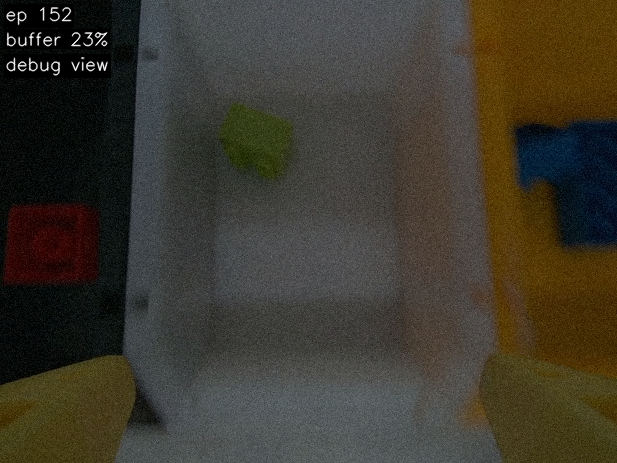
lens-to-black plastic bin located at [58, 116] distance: 0.21 m
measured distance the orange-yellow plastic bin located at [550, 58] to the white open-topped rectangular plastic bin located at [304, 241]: 0.15 m
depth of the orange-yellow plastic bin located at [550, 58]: 0.19 m
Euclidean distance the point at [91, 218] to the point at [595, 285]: 0.25 m
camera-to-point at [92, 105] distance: 0.21 m
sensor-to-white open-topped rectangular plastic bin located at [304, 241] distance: 0.20 m
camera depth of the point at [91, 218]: 0.17 m
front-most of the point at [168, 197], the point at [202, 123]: the point at [168, 197]
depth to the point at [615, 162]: 0.18 m
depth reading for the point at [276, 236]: 0.20 m
